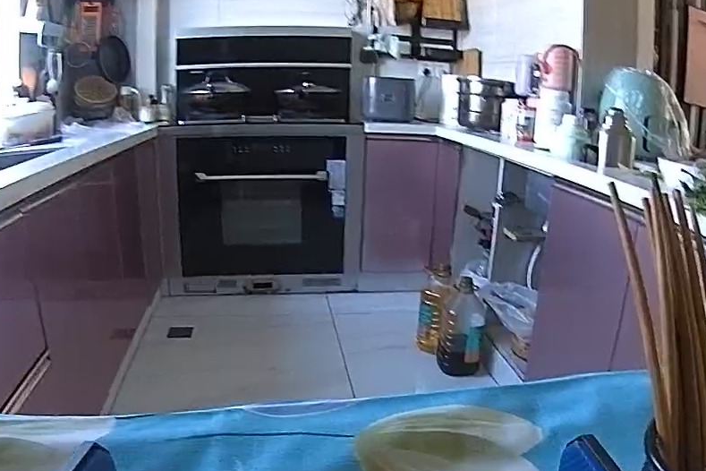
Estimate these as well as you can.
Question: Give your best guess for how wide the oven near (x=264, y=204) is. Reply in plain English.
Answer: 0.86 m wide.

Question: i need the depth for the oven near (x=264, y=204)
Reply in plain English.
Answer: Depth: 2.39 m.

